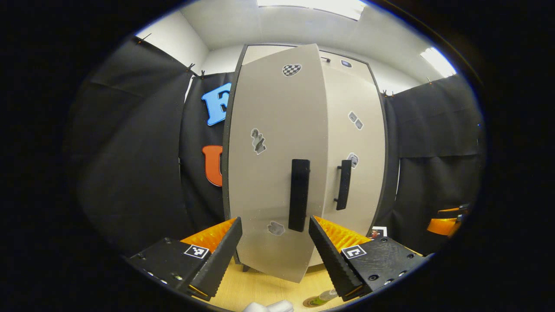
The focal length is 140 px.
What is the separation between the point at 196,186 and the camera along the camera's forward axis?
2.782ft

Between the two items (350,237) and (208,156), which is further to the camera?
(208,156)

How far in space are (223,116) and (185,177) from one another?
1.847 ft

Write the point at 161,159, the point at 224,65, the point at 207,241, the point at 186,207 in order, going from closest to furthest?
1. the point at 207,241
2. the point at 161,159
3. the point at 186,207
4. the point at 224,65

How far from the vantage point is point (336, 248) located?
0.248ft

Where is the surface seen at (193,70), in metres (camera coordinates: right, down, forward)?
(-0.667, -0.797, 0.741)

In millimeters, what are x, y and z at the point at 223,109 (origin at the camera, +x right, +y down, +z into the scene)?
(-374, -387, 878)

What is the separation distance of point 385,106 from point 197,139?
1.456m

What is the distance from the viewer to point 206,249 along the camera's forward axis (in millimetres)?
67

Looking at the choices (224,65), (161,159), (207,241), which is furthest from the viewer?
(224,65)

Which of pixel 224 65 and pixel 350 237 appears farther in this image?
pixel 224 65

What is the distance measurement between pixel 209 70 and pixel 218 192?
1.216 metres

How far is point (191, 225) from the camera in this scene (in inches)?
31.24

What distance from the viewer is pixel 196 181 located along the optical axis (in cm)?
84.9

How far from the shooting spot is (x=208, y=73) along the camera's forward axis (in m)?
0.906

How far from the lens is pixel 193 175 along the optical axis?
844mm

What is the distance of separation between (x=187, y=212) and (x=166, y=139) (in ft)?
2.075

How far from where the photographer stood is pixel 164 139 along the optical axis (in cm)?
63.0

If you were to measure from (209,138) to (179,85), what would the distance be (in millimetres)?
520

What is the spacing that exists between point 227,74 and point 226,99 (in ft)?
0.948

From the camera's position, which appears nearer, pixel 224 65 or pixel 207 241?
pixel 207 241

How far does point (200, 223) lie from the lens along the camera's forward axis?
0.850 meters

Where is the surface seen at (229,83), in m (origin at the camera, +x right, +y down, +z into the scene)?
(-0.361, -0.642, 0.866)
